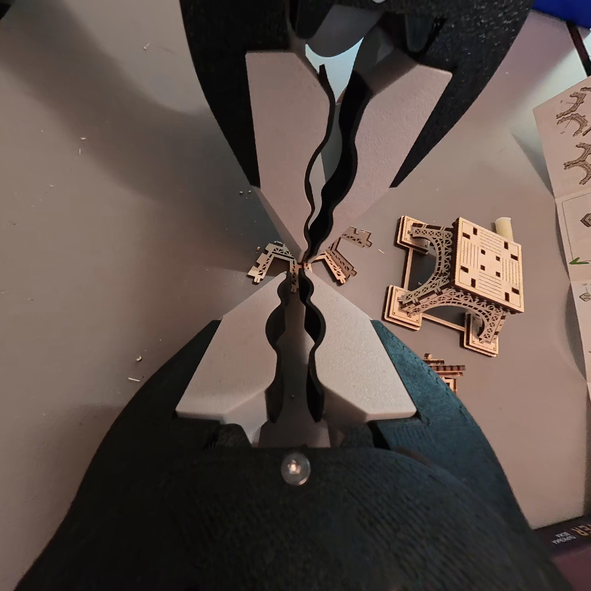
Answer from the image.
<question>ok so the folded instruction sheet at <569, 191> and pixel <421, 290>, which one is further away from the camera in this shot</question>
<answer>the folded instruction sheet at <569, 191></answer>
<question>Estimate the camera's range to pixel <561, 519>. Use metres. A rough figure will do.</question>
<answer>0.15m</answer>
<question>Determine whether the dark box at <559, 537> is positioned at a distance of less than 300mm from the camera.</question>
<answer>yep</answer>
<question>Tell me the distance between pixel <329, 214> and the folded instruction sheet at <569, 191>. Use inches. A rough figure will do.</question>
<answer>11in</answer>
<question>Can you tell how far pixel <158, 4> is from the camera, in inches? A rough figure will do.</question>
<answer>8in</answer>
